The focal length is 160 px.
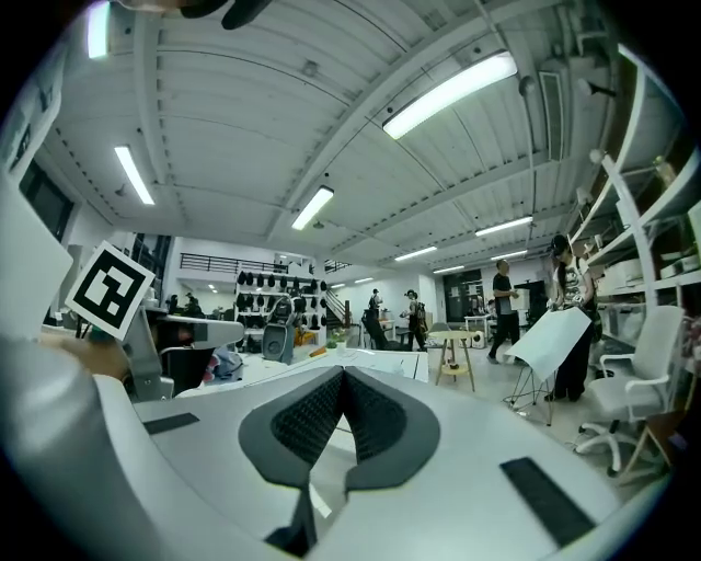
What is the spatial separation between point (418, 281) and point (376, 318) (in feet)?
9.40

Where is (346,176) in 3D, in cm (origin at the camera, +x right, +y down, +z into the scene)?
(1.0, -157.2, 215.3)

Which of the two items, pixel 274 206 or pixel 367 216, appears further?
pixel 367 216

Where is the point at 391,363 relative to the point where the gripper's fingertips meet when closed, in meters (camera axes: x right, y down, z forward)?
(0.232, 0.333, 0.651)

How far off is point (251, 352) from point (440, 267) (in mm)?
5863

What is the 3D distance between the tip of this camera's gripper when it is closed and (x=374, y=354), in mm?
927

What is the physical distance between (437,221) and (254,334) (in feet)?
14.90

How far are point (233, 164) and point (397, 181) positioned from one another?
234.1 centimetres

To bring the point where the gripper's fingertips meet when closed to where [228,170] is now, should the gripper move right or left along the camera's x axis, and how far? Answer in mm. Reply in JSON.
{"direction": "left", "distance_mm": 1633}

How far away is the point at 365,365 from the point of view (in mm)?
750

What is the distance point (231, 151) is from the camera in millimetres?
1470

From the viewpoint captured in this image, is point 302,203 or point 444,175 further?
point 302,203

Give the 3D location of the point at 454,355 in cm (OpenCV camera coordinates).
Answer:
(141.6, 92.5, 185.0)

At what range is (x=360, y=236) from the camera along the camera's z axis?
13.055 ft

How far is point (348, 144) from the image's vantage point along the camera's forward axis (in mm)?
1603

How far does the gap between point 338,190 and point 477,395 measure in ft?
11.26

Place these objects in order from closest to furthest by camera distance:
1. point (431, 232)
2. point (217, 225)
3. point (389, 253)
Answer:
point (217, 225)
point (431, 232)
point (389, 253)

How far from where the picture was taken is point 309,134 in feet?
4.70

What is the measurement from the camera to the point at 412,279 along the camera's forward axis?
188.26 inches

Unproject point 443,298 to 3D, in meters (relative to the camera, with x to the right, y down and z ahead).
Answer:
(3.261, 0.455, 5.086)

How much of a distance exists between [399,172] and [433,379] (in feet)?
9.96

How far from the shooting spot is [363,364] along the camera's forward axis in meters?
0.77

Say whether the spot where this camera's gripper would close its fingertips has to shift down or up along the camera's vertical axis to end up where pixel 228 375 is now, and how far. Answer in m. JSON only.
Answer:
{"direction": "down", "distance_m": 0.492}

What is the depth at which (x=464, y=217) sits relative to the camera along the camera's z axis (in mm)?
2961

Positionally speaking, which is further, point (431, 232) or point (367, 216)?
point (431, 232)

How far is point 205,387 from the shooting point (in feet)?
2.00

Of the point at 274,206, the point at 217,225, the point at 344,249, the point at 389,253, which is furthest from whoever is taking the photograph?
the point at 389,253
